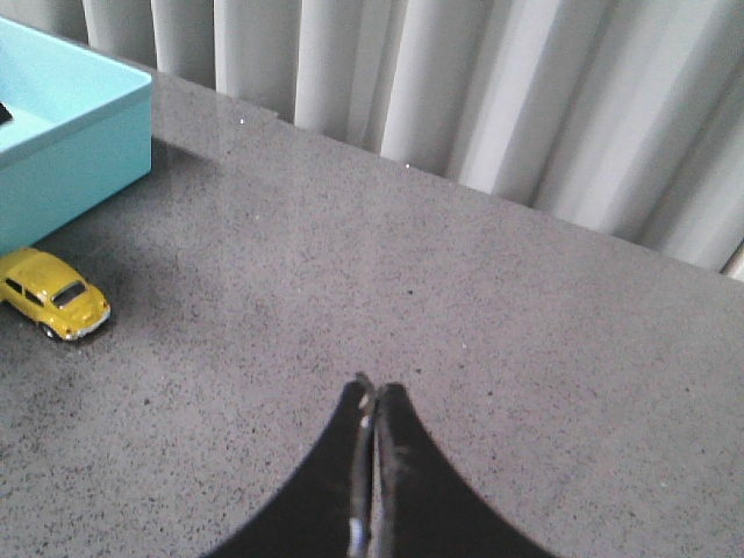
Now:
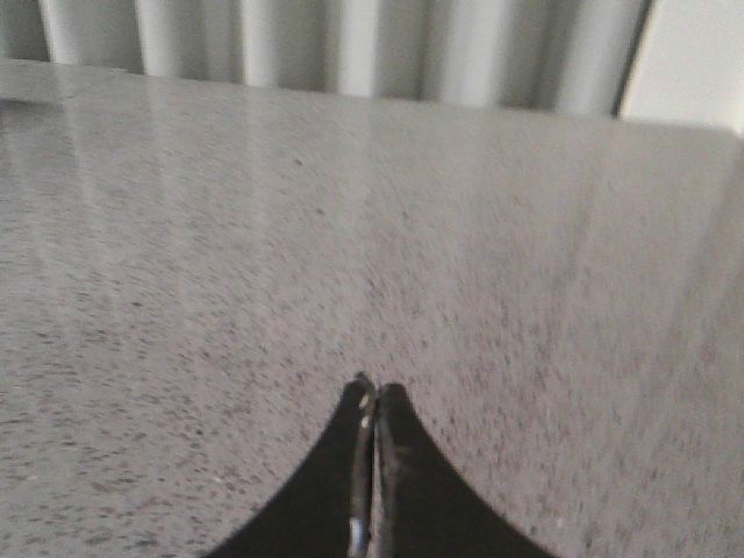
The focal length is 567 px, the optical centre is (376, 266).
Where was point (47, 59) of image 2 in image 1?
[212, 86]
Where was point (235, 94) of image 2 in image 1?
[367, 171]
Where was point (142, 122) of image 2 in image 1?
[285, 205]
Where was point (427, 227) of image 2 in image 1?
[502, 411]
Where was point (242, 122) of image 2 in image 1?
[368, 219]
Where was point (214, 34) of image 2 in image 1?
[361, 102]
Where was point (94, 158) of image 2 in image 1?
[244, 254]
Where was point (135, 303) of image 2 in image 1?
[262, 460]
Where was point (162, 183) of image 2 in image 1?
[294, 300]
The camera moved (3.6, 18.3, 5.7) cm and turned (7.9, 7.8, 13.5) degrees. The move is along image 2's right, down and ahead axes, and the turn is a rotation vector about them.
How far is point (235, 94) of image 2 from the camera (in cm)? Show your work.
In image 1: (367, 171)
Lens distortion: small
Corrected for the turn = (367, 171) rotated by (-7.9, -7.8, -13.5) degrees = (277, 263)
Shift in y = 263 - 94 = 169 px
Pixels from centre = 263 - 266 = -3 px
Depth = (focal length * move down - pixels from centre * move ahead) / shift = (567 * 18.3 - (-3) * 5.7) / 169 = (10376.1 - (-17.1)) / 169 = 10393.2 / 169 = 61.5 cm
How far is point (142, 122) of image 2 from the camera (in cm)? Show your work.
In image 1: (285, 205)
Lens distortion: small
Corrected for the turn = (285, 205) rotated by (-7.9, -7.8, -13.5) degrees = (202, 315)
Shift in y = 315 - 122 = 193 px
Pixels from centre = 315 - 266 = 49 px
Depth = (focal length * move down - pixels from centre * move ahead) / shift = (567 * 18.3 - 49 * 5.7) / 193 = (10376.1 - 279.3) / 193 = 10096.8 / 193 = 52.3 cm
